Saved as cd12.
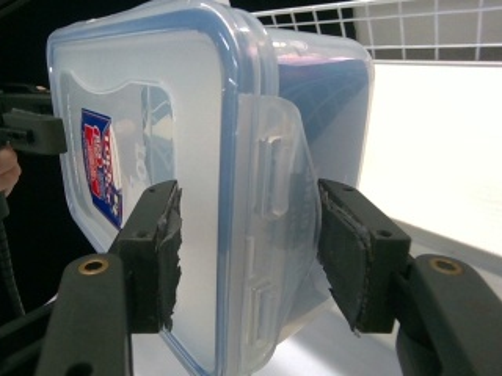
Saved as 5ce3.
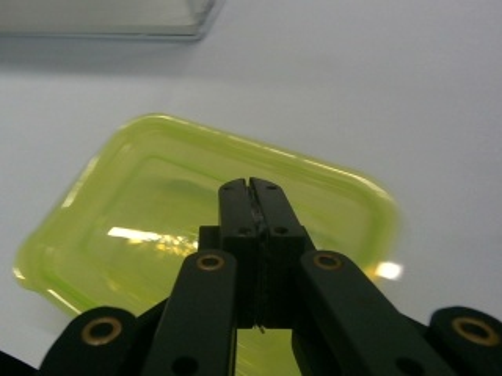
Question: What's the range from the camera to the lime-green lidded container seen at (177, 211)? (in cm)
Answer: I'd estimate 22.1 centimeters.

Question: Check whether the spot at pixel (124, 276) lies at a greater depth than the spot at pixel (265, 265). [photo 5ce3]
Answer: Yes

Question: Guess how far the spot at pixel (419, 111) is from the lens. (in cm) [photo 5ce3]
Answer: Estimated at 23.9 centimeters.

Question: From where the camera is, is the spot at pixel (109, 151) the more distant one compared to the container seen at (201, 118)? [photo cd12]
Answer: Yes

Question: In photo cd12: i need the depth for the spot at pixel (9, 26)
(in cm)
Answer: Maybe 96.1 centimeters.

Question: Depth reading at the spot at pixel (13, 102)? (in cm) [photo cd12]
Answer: Close to 24.4 centimeters.

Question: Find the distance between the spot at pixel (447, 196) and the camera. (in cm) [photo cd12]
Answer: 42.2 centimeters.

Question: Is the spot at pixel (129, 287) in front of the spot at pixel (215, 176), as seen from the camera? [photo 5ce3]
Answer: Yes

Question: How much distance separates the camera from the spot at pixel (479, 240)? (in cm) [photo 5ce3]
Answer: Roughly 19.3 centimeters.

